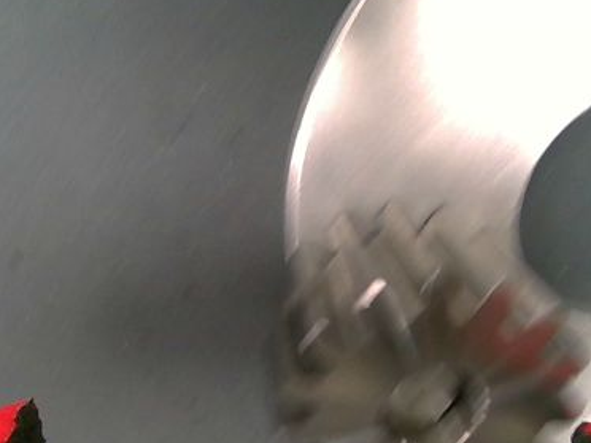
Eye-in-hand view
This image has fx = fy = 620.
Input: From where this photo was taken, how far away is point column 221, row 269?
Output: 129 mm
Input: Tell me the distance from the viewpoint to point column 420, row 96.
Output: 118 mm
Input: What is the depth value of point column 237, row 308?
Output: 133 mm
